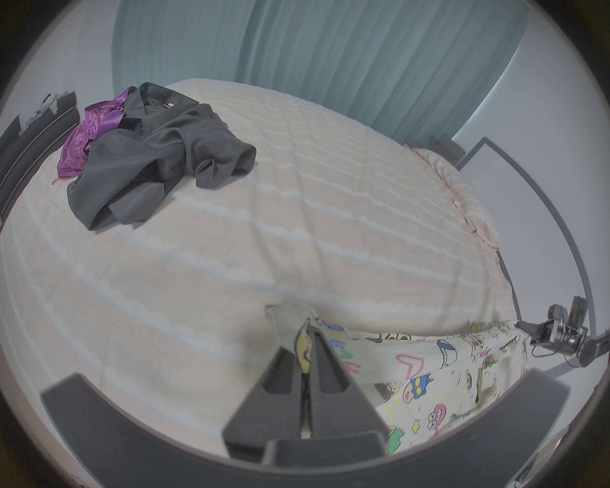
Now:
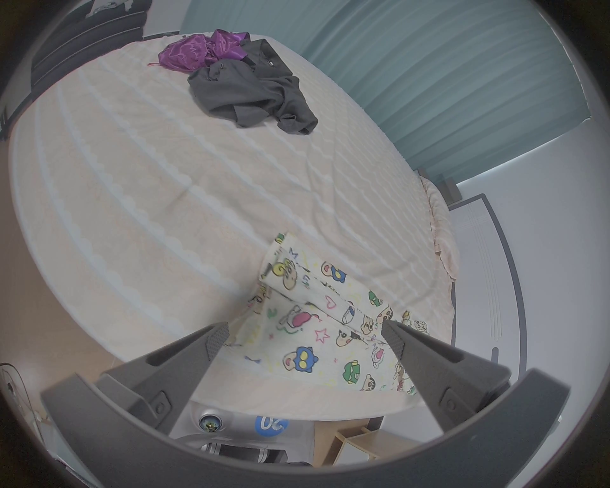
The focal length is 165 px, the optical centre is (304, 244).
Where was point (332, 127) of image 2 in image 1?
[286, 143]
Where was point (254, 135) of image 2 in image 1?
[158, 227]
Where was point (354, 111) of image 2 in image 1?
[311, 111]
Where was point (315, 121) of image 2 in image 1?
[250, 149]
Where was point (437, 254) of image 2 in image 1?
[474, 232]
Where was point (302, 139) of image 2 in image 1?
[240, 187]
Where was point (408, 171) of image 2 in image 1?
[399, 149]
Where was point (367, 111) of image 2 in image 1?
[327, 106]
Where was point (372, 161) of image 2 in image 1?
[358, 160]
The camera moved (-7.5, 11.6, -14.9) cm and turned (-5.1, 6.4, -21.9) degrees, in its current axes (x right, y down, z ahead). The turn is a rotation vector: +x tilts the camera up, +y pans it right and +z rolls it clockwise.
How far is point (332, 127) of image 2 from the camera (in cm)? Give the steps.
Same point in image 1: (286, 143)
Lens distortion: too large to triangulate
Estimated depth ≈ 48.2 cm
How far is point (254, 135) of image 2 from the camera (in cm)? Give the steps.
Same point in image 1: (158, 227)
Lens distortion: too large to triangulate
Estimated depth ≈ 28.8 cm
